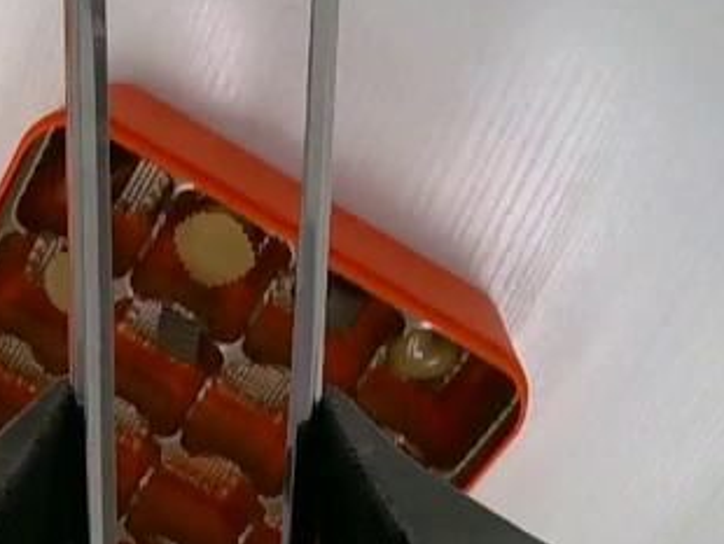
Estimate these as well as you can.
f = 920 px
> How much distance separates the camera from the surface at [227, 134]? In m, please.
roughly 0.324 m
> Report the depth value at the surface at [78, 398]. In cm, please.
roughly 12.7 cm
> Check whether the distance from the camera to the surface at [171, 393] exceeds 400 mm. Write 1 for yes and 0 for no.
0
